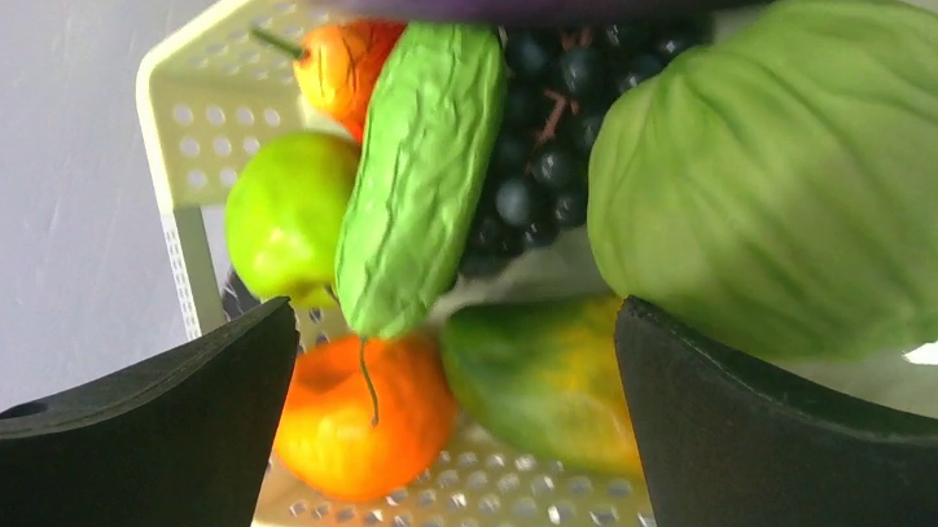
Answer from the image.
Input: Estimate the left/right move needed to align the gripper with the orange fruit at pixel (356, 459). Measure in cm.
Output: Best guess: 3.8 centimeters to the left.
